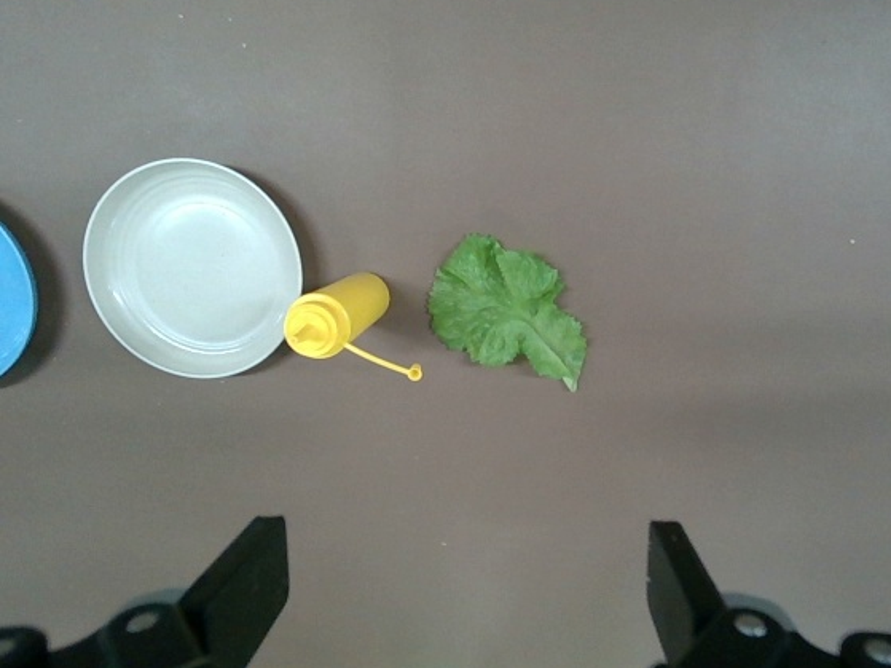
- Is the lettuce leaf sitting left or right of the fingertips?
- Right
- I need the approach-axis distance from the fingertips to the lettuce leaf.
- 40.3 centimetres
